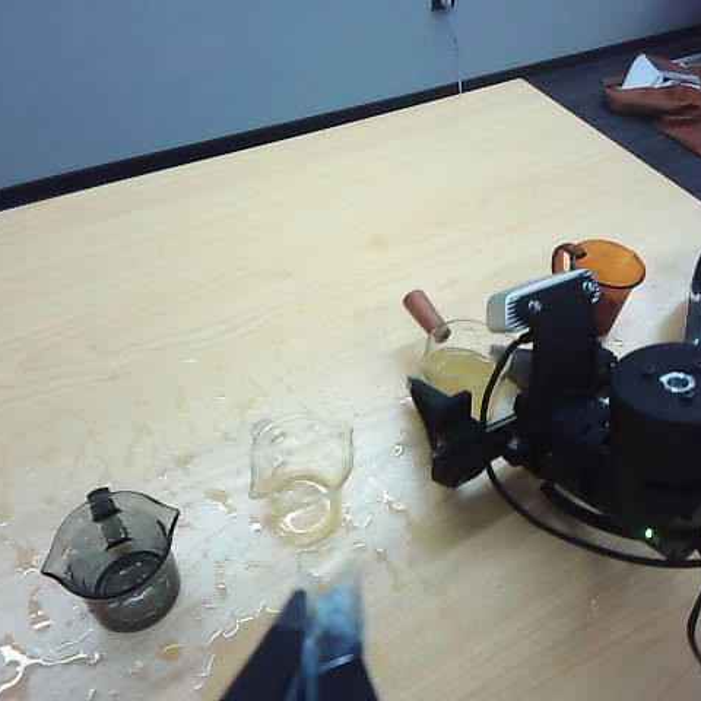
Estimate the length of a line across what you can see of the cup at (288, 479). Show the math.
True size ≈ 6.2 cm
Endpoints: (251, 479), (345, 479)
Apparent size = 345 - 251 = 94 px
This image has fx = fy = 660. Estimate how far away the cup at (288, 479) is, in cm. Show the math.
Depth = focal length · true size / apparent size = 660 · 6.2 / 94 = 43.5 cm
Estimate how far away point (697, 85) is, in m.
2.528
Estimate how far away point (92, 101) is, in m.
1.660
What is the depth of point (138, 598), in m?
0.346
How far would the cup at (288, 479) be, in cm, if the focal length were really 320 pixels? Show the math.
Depth = focal length · true size / apparent size = 320 · 6.2 / 94 = 21.1 cm
